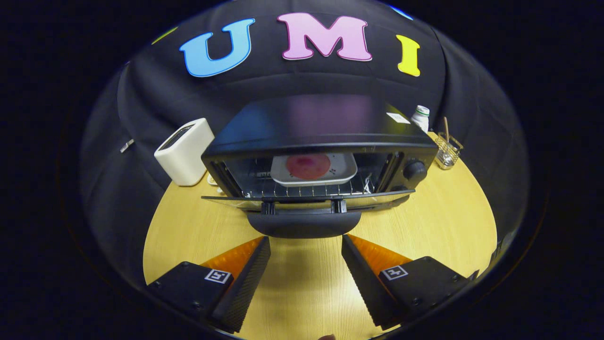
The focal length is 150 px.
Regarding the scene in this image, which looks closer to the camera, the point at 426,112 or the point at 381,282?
the point at 381,282

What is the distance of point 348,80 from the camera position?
53.6cm

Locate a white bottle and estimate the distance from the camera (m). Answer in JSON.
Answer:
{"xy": [420, 117], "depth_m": 0.318}

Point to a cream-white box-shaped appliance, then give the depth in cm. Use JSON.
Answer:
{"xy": [185, 151], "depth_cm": 33.1}

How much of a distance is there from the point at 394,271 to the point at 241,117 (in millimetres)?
311

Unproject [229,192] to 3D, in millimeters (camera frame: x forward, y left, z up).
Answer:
(224, 123, -30)

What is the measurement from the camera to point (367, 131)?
0.180m

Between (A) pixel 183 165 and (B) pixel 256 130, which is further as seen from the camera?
(A) pixel 183 165

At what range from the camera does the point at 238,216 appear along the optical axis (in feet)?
0.967

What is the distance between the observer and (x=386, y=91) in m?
0.574

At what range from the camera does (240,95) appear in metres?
0.543

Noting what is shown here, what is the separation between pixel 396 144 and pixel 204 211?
41.1 cm

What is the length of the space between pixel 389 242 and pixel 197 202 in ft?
1.482

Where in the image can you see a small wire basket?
(447, 152)

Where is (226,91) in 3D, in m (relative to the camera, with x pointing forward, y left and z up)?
(0.512, 0.348, 0.422)

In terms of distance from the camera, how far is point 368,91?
0.577m

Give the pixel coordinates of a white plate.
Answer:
(343, 167)

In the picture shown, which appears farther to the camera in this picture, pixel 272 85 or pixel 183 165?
pixel 272 85

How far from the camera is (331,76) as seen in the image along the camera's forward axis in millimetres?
519

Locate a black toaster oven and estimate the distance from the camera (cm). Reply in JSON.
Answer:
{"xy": [321, 141], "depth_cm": 16.7}

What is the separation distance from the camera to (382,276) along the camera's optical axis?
0.064m

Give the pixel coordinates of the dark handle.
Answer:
(304, 224)
